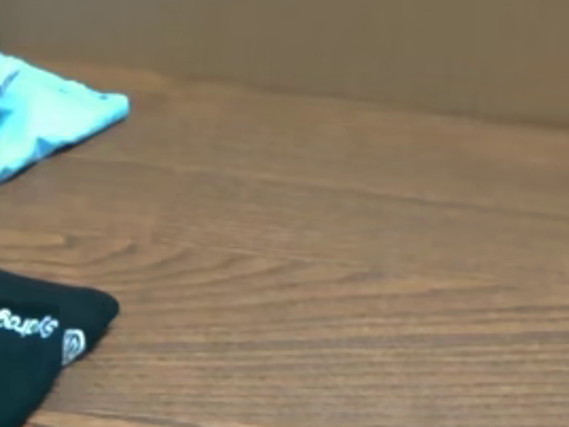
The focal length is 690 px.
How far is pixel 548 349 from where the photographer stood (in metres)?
0.382

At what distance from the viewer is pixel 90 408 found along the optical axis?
301 mm

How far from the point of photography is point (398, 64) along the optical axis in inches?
23.95

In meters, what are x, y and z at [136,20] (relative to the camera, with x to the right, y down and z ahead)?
(-0.125, -0.164, 0.578)

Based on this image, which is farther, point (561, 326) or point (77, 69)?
point (77, 69)

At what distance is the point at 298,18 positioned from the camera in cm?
57.9

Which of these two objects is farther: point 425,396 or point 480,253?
point 480,253

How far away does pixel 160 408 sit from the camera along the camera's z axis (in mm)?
307

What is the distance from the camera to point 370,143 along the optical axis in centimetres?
55.7

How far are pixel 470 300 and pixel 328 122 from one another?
0.743 feet

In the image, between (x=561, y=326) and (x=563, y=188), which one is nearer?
(x=561, y=326)

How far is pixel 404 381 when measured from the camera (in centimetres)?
34.6

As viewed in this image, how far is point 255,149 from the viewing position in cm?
51.9

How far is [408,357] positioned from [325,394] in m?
0.054

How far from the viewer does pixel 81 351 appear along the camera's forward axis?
1.048 ft

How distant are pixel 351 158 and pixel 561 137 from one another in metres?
0.235

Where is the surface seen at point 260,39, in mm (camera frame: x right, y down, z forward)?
(-21, -151, 590)

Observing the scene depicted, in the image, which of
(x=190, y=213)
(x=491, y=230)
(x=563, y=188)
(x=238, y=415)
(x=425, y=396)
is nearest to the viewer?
(x=238, y=415)

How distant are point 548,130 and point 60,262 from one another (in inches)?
18.36

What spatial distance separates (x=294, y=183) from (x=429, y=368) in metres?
0.177

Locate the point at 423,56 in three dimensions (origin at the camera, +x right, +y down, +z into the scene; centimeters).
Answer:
(12.4, -14.0, 60.4)

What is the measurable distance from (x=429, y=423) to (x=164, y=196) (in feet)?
0.713

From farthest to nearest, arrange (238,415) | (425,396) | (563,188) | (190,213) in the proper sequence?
1. (563,188)
2. (190,213)
3. (425,396)
4. (238,415)
